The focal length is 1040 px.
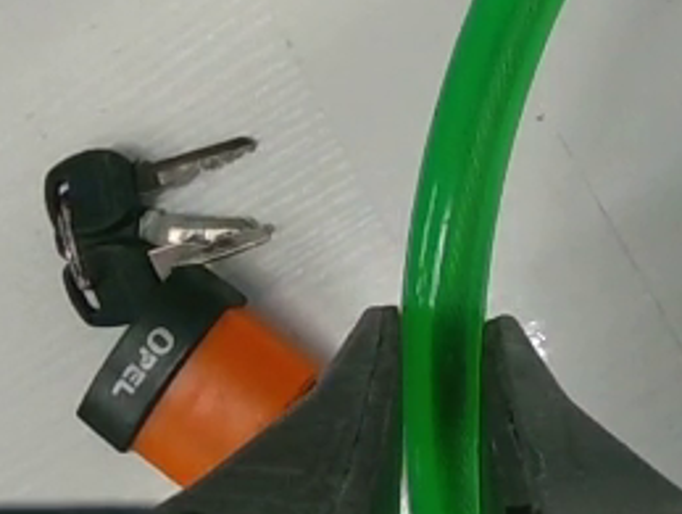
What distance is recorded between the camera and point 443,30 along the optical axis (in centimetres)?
25.0

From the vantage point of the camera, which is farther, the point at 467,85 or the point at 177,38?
the point at 177,38

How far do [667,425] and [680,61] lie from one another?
0.277 ft

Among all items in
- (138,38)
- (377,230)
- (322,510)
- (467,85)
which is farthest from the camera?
(138,38)

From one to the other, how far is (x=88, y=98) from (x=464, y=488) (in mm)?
178

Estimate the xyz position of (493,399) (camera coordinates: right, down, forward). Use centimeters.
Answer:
(1.7, 1.6, 11.5)

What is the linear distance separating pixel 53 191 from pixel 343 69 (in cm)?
7.9

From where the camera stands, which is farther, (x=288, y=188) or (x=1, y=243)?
(x=1, y=243)

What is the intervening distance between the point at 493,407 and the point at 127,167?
0.565 feet

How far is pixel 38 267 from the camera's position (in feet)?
0.932

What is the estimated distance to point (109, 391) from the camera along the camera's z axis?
0.820 ft

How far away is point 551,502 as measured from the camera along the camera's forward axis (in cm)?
7.9

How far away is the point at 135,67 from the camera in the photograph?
0.905 ft

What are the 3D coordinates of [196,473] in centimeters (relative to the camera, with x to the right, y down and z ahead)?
(-3.3, 5.0, 24.9)

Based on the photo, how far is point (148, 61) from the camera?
0.275 m

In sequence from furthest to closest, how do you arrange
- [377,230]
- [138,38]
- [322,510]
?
[138,38], [377,230], [322,510]

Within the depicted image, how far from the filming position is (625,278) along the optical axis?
236 mm

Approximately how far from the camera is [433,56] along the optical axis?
251 millimetres

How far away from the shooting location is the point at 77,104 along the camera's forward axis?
0.281 meters

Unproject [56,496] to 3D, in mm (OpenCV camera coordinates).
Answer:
(-74, 63, 282)

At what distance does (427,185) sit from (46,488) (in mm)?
181
